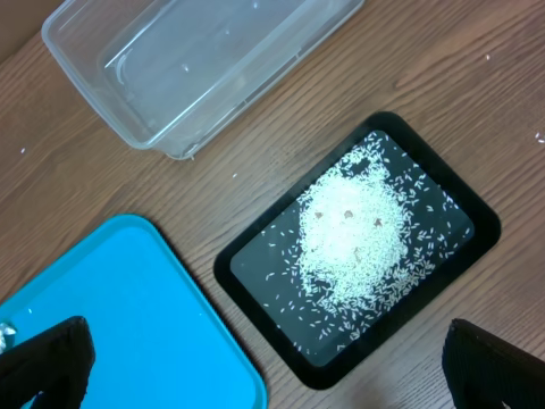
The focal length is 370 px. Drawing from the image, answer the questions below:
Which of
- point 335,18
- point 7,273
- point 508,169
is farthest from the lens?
point 7,273

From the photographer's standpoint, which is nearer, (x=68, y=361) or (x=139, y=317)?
(x=68, y=361)

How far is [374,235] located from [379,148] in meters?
0.104

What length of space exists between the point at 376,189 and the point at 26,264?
463 millimetres

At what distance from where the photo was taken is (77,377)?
8.8 centimetres

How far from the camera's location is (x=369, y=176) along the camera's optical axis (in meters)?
0.438

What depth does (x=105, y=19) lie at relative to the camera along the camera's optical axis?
1.399ft

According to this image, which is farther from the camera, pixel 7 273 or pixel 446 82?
pixel 7 273

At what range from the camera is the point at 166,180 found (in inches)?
18.46

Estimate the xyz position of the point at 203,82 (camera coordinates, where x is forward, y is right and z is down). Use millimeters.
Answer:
(468, -88, -156)

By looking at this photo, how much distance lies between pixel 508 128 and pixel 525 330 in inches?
8.96

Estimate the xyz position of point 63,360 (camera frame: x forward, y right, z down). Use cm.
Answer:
(8.1, -4.7, 3.5)

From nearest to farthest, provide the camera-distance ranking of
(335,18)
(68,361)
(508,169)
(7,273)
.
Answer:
(68,361) < (508,169) < (335,18) < (7,273)

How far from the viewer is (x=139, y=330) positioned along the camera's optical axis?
455 millimetres

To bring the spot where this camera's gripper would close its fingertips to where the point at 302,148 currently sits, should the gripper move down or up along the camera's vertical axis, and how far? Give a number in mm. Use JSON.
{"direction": "up", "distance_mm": 103}

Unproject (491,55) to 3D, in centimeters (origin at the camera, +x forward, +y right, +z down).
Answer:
(43.7, 25.9, -17.7)

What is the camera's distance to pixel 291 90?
1.508ft

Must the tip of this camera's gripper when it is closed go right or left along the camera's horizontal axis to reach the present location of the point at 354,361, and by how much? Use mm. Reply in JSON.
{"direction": "right", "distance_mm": 96}

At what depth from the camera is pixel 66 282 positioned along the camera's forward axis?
470mm

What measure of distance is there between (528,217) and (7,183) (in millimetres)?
658

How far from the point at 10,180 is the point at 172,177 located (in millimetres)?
231

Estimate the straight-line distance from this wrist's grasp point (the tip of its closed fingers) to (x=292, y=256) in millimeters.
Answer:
348

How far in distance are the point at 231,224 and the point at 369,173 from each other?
0.178 m

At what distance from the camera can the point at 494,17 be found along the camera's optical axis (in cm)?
44.0

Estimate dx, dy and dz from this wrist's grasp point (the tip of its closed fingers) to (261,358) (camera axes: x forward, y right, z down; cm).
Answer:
(34.4, -1.1, 14.9)

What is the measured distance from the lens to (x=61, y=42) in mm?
391
